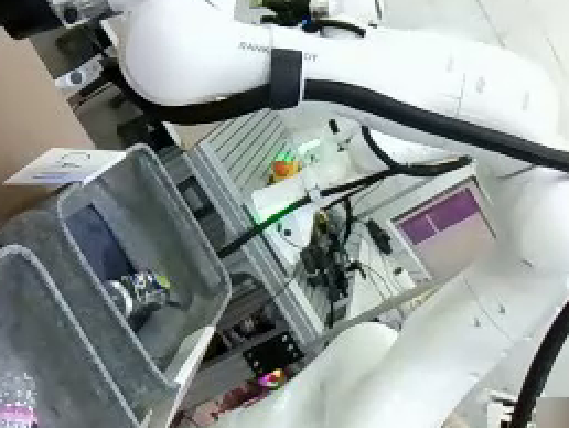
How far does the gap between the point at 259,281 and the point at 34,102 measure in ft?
3.994

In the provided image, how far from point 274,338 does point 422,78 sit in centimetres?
176.3

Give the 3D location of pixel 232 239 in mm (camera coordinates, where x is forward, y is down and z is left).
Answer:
(2010, 63, 129)

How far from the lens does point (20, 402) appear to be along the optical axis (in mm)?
668

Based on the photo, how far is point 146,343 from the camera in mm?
905

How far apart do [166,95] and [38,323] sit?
0.226 m

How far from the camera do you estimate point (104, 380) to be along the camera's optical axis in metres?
0.682

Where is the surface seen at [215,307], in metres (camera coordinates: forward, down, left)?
(0.958, 0.113, 0.083)

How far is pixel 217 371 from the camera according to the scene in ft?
7.236

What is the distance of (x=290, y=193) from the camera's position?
2.115 metres

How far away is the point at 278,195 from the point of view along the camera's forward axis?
212.0cm

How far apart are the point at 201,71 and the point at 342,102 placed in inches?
4.64

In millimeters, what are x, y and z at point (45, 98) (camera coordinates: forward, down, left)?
(1012, -155, 311)

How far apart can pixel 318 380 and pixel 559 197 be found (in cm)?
39.5

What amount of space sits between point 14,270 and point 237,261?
143.9 cm

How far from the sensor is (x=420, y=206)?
280.8 cm

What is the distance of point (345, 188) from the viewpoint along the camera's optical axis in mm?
2127

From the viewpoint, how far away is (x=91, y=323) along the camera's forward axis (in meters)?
0.733
